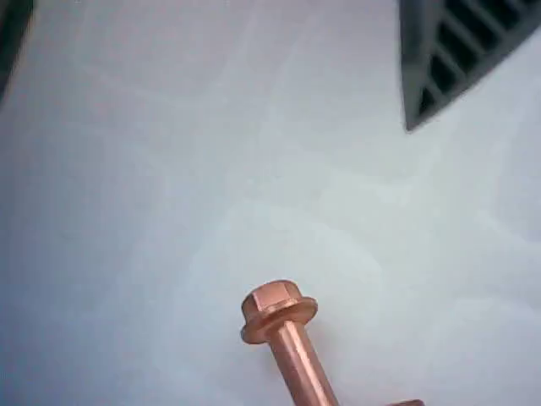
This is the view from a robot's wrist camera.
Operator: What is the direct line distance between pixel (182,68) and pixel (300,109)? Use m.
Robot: 0.071
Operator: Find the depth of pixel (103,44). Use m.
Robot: 0.211
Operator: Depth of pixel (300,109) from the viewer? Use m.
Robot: 0.224
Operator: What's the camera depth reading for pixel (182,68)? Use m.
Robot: 0.217
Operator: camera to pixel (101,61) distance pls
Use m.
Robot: 0.213
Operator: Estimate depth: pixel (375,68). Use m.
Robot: 0.219
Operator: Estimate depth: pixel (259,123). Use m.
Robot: 0.225
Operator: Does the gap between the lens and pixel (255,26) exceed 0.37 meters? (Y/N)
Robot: N
